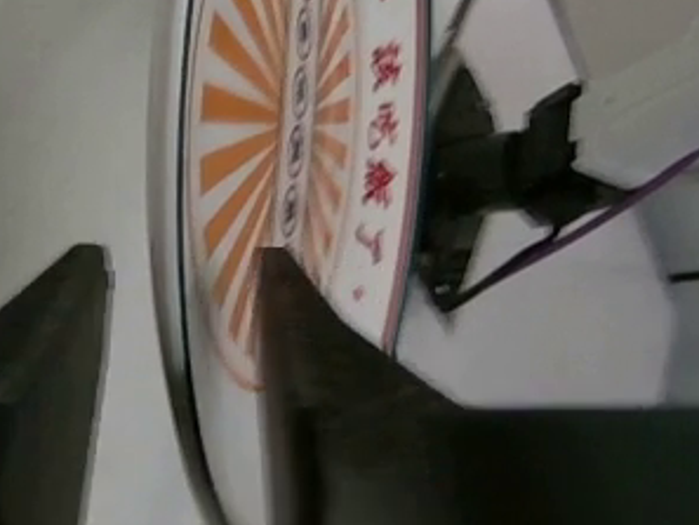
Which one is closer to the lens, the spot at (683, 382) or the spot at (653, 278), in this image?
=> spot at (653, 278)
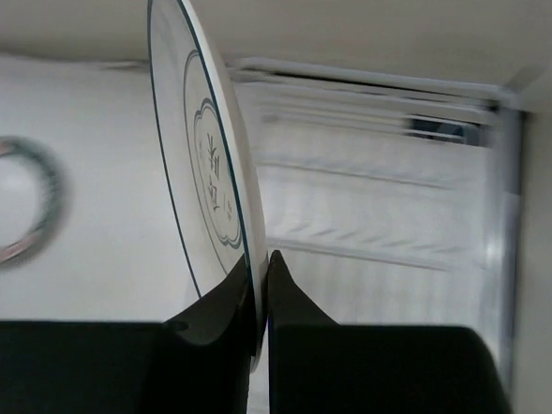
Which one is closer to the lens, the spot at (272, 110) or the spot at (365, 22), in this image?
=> spot at (365, 22)
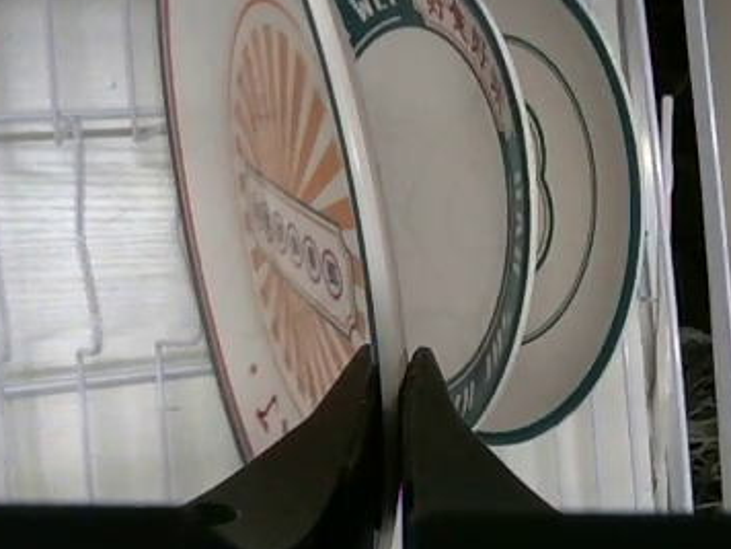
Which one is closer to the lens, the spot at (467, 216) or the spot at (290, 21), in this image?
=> spot at (290, 21)
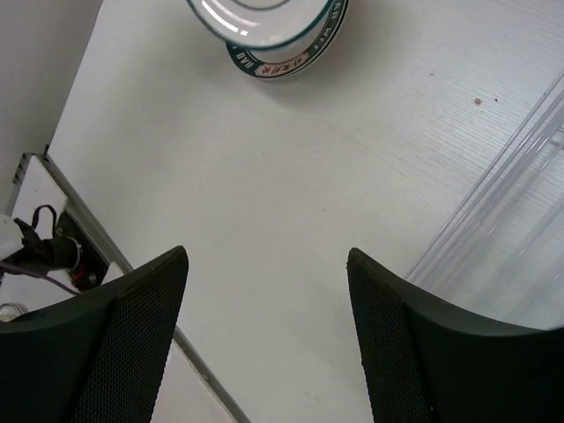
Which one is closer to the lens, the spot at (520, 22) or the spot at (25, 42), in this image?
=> spot at (520, 22)
